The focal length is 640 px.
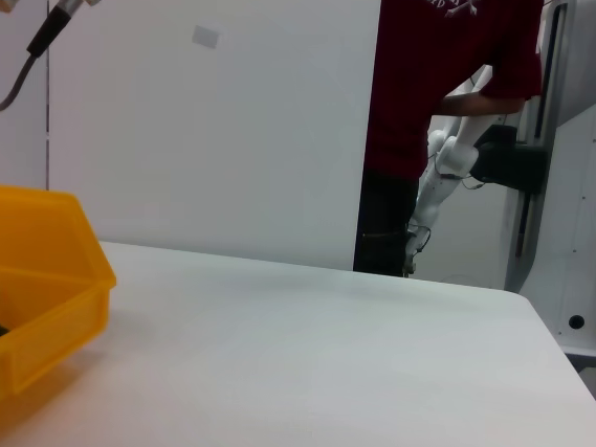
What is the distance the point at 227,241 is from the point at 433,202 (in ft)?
3.901

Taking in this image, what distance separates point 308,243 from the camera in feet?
2.621

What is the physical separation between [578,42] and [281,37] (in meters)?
1.337

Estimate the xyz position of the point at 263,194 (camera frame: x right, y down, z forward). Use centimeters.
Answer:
(-4.3, -3.7, 79.2)

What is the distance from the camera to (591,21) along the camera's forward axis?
5.815ft

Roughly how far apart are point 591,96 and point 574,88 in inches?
1.97

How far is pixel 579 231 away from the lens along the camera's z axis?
189.2cm

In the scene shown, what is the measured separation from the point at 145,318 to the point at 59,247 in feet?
0.433

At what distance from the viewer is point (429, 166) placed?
192.6 centimetres

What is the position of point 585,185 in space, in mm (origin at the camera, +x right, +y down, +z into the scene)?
(817, -108, 1864)

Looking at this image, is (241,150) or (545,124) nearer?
(241,150)

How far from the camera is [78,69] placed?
78.5 centimetres

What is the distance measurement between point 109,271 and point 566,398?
0.348m

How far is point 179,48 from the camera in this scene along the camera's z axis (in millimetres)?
766

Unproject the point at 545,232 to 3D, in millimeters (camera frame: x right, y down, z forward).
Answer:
(721, 28, 1905)

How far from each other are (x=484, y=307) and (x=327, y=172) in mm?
240

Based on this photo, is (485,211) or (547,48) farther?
(485,211)

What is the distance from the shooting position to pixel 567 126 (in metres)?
1.839

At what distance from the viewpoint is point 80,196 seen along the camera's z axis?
0.819 meters

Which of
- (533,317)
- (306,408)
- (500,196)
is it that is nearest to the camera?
(306,408)

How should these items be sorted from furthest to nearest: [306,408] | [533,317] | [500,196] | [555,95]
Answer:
[500,196], [555,95], [533,317], [306,408]

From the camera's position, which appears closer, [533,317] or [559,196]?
[533,317]

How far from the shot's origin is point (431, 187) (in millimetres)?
1881
